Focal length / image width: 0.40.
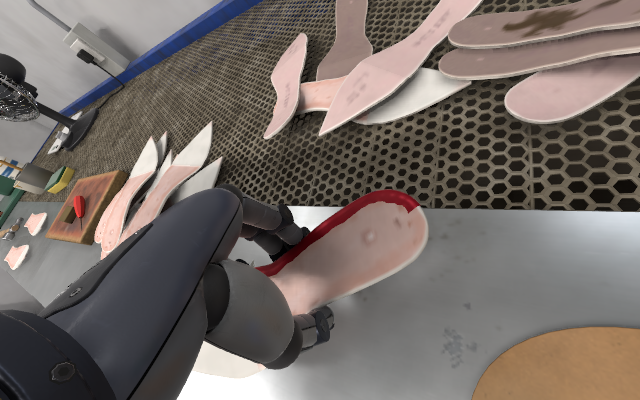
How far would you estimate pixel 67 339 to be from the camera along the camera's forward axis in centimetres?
5.6

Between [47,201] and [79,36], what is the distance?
570mm

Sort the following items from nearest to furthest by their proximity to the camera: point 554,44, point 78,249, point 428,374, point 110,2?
point 428,374, point 554,44, point 78,249, point 110,2

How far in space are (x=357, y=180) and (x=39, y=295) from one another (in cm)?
77.2

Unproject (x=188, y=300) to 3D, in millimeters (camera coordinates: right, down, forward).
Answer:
(-38, 29, 78)

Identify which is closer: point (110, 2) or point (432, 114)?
point (432, 114)

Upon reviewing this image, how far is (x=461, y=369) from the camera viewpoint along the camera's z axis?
167mm

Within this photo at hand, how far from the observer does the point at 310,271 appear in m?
0.18

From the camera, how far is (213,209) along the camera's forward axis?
0.11 meters

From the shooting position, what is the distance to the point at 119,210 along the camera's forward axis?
0.47 metres

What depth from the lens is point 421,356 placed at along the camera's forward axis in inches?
7.12

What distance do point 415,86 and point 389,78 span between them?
0.091ft

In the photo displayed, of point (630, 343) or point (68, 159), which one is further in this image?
point (68, 159)

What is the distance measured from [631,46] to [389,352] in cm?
25.8

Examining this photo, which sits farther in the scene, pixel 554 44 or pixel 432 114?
pixel 432 114

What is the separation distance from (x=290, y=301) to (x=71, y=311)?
12.8cm

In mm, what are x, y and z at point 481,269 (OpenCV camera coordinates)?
(109, 47, 183)

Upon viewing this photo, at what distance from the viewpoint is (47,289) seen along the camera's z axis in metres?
0.59

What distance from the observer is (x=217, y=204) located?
0.12 metres

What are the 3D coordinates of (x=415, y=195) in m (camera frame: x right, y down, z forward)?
(0.083, -0.004, 0.234)

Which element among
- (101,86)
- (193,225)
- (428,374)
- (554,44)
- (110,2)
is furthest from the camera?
(101,86)

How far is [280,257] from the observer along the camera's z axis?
192 millimetres

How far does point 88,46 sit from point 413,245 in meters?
1.26
